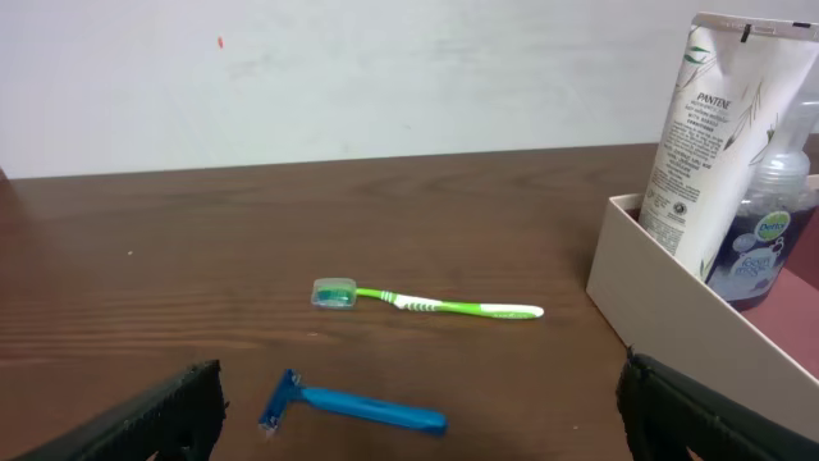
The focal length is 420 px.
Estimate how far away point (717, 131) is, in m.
0.227
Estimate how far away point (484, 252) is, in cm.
40.5
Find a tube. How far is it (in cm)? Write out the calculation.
Location: (749, 56)
Edge pixels: (670, 108), (761, 153)
Size in the image = √((761 − 670)² + (153 − 108)²) = 102 px
Actual size ≈ 5.4 cm
Distance from the camera = focal length × actual size / size in the image = 420 × 5.4 / 102 = 22.2 cm
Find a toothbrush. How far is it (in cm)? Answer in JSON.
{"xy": [337, 292], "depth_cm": 34.7}
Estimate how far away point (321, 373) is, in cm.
29.4
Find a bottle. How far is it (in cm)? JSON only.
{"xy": [781, 200], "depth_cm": 26.8}
